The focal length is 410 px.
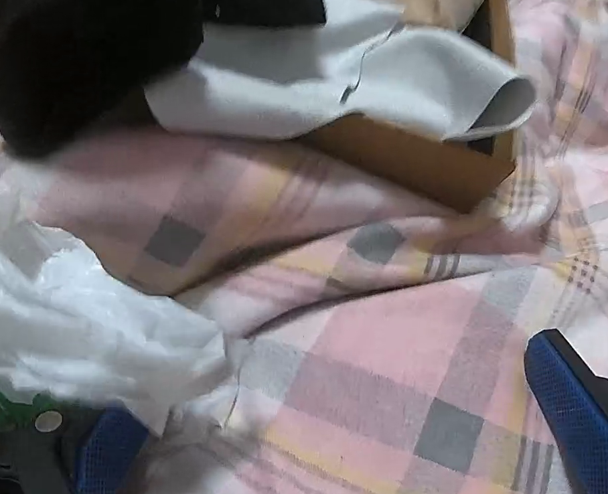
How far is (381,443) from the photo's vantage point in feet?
0.261

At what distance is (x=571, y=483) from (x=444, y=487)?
0.030m

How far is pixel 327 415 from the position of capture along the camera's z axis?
3.32 inches

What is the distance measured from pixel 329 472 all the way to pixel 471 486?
0.099ft

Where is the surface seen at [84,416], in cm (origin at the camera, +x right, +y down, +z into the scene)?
(-4.4, 3.4, 6.9)

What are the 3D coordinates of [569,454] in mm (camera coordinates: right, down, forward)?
(56, 48, 69)

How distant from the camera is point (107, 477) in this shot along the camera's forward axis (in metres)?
0.065

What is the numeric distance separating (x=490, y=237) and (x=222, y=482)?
3.90 inches

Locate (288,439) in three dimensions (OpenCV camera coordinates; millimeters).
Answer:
(-4, 41, 81)

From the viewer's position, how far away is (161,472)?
76 millimetres

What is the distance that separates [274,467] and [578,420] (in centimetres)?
6.4

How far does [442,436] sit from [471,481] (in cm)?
1.3

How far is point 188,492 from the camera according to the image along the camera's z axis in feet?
0.241

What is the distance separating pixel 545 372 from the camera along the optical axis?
8.1 centimetres

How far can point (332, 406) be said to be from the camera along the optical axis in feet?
0.280

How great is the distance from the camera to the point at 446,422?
0.268ft

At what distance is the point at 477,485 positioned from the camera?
0.235ft
